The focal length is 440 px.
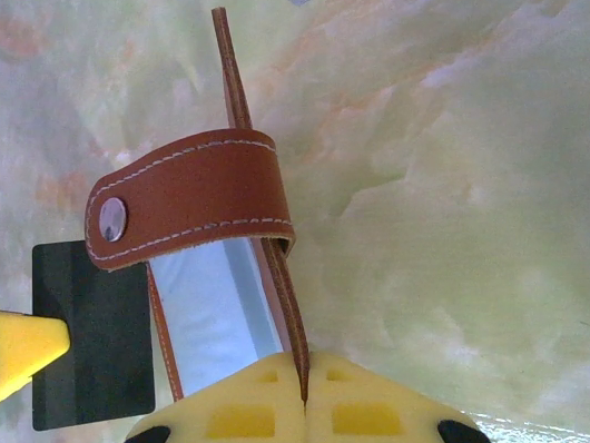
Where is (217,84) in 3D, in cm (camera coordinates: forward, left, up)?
(18.5, 3.3, 5.9)

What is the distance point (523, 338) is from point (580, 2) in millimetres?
85

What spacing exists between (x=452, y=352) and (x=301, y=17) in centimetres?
12.4

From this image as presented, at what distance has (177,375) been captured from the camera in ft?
0.591

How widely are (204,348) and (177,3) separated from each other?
156 mm

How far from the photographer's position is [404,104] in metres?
0.132

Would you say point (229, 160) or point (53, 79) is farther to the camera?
point (53, 79)

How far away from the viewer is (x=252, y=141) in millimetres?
87

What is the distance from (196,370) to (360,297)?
0.075 meters

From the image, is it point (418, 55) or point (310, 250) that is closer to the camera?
point (418, 55)

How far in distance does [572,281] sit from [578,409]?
31 mm

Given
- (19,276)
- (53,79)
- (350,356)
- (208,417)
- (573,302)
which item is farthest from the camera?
(19,276)

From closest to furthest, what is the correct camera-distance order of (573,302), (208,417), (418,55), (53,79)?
1. (208,417)
2. (573,302)
3. (418,55)
4. (53,79)

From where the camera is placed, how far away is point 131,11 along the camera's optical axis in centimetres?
22.5

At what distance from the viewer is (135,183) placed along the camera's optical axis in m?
0.089

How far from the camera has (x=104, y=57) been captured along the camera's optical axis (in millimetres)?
245

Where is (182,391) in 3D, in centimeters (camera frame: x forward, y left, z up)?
(18.1, 4.7, -7.0)

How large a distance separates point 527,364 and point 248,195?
3.42 inches

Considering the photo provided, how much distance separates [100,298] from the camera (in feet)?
0.676

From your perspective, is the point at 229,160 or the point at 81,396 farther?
the point at 81,396

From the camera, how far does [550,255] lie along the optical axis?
109 millimetres

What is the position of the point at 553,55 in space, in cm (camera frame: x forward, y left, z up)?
(10.6, -6.5, 4.2)

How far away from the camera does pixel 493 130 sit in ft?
0.379
